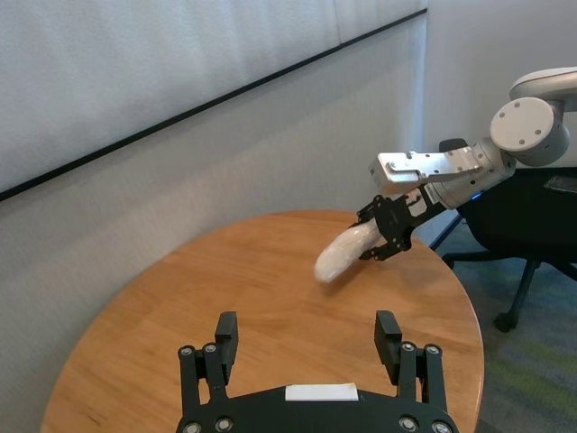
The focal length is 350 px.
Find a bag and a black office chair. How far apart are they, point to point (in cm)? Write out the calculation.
Bag: at (347, 255), depth ≈ 51.2 cm
Black office chair: at (523, 234), depth ≈ 98.5 cm
Difference across the image ≈ 58.0 cm
Depth difference = 98.5 - 51.2 = 47.3 cm
Total distance = √(difference across the image² + depth difference²) = √(58.0² + 47.3²) = 74.8 cm
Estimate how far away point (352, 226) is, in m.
0.541
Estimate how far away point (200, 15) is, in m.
0.631
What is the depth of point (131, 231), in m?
0.671
